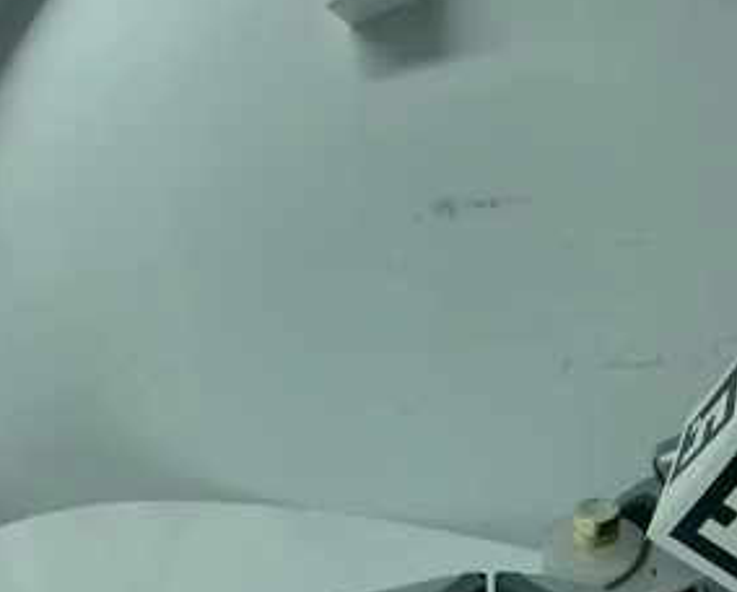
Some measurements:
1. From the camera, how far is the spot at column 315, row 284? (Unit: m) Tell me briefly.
In camera coordinates, the spot at column 315, row 284 has a depth of 0.442 m.
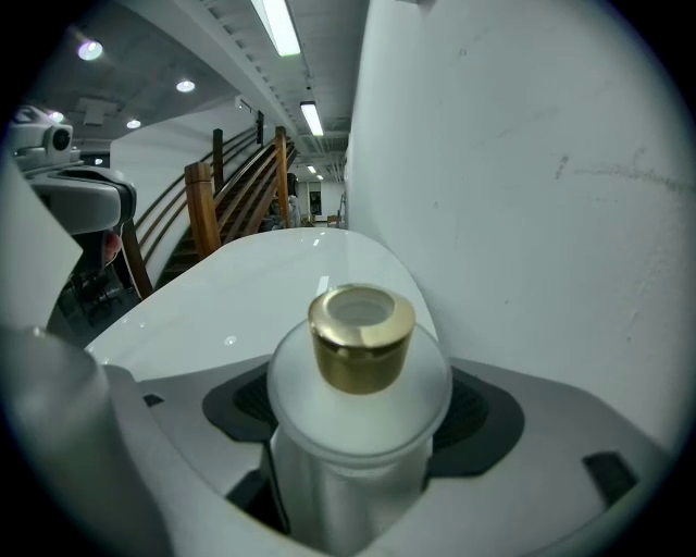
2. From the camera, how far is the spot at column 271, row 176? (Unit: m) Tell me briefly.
In camera coordinates, the spot at column 271, row 176 has a depth of 2.441 m.
